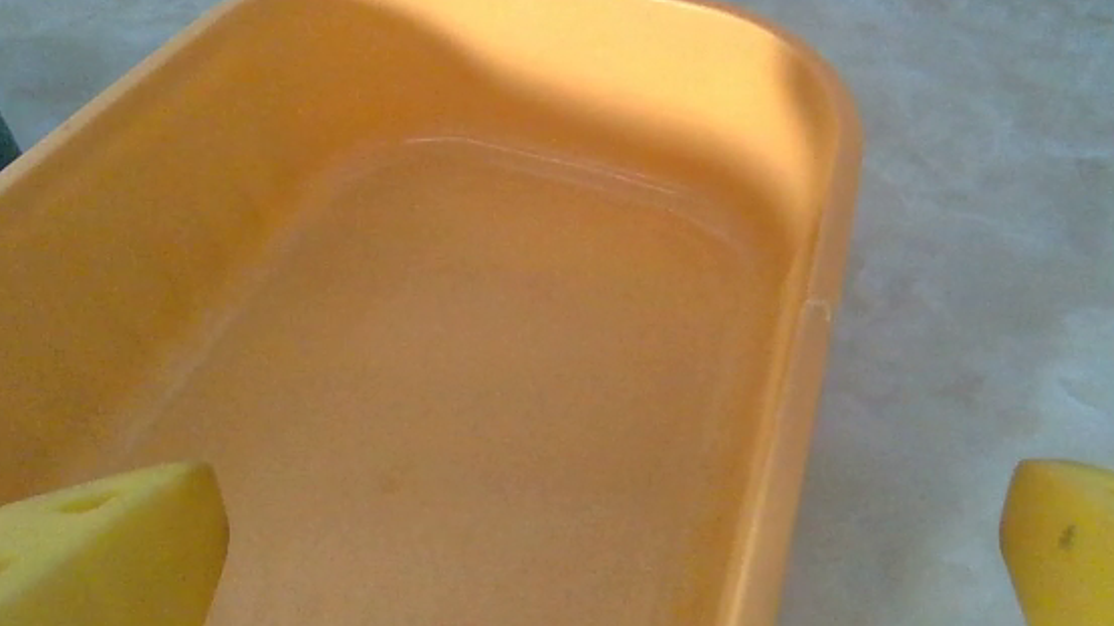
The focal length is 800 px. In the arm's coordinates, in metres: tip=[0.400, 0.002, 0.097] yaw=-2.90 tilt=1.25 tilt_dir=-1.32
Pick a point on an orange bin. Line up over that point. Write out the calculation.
Orange bin: at (824, 218)
Where the gripper would land: below the image
Error right in the image: about 0.040 m
Error up in the image: about 0.066 m
Image right, in the arm's axes = (cos(yaw), sin(yaw)) = (cos(-2.90), sin(-2.90)) = (-0.971, -0.239)
Image up, in the arm's axes = (-sin(yaw), cos(yaw)) = (0.239, -0.971)
Move = error right * image right + error up * image up = 0.040 * (-0.971, -0.239) + 0.066 * (0.239, -0.971) = (-0.023, -0.074) m
Target = tip + move = (0.400, 0.002) + (-0.023, -0.074) = (0.377, -0.072) m
Length of the move = sqrt((-0.023)^2 + (-0.074)^2) = 0.077 m
Lined up before the move (within 0.02 m)? 0.077 >= 0.02, so no
